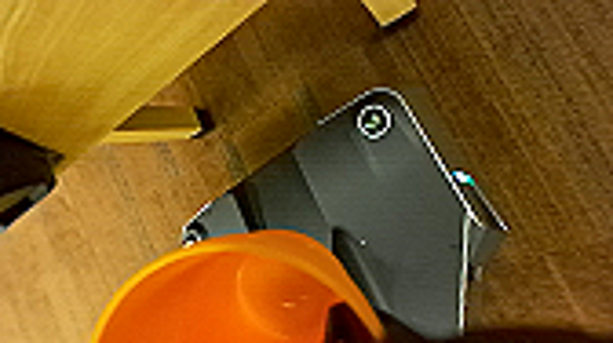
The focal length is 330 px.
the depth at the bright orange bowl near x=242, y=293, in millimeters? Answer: 157
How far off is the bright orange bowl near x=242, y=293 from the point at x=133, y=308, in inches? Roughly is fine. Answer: 2
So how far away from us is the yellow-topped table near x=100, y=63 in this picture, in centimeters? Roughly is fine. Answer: 20
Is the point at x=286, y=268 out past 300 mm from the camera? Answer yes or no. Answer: no
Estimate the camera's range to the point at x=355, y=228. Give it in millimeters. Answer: 575
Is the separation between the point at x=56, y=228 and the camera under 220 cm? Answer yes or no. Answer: yes
